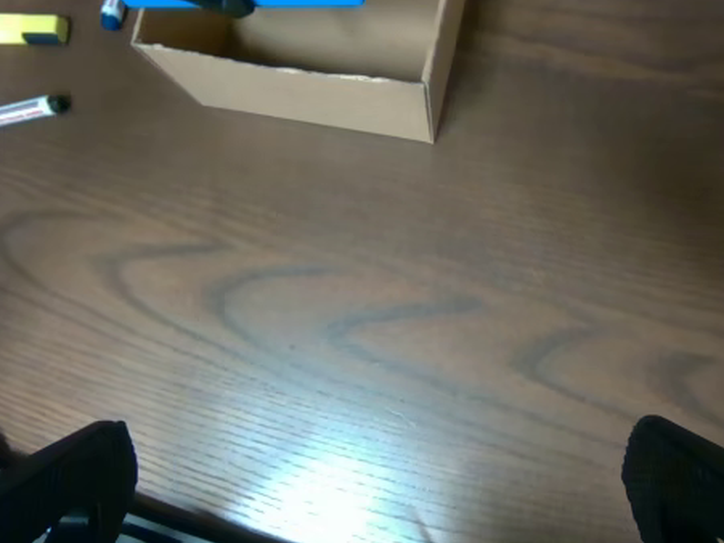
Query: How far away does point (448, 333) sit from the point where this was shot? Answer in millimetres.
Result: 374
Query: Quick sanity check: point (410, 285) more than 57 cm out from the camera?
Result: no
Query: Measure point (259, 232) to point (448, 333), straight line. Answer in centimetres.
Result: 16.3
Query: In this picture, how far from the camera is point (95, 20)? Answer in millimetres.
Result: 449
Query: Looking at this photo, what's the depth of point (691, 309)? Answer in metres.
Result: 0.348
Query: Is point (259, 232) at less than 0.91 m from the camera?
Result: yes
